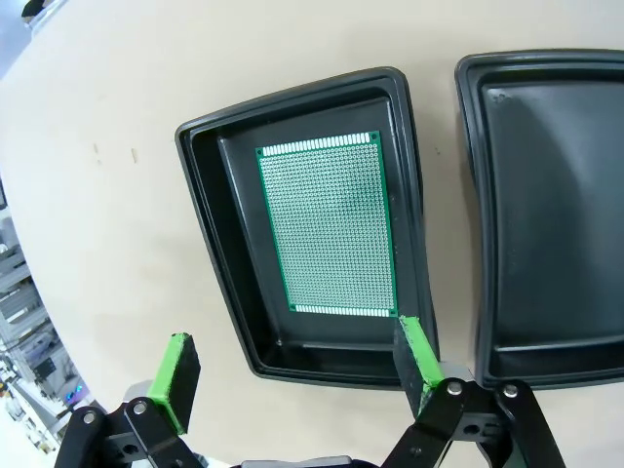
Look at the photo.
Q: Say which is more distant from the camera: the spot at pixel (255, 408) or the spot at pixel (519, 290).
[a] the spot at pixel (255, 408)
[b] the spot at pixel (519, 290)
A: [a] the spot at pixel (255, 408)
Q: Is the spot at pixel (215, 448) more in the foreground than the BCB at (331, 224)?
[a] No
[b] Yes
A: [a] No
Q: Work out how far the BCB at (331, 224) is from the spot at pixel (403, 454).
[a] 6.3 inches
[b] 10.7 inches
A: [a] 6.3 inches
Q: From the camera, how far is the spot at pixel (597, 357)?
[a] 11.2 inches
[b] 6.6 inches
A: [b] 6.6 inches
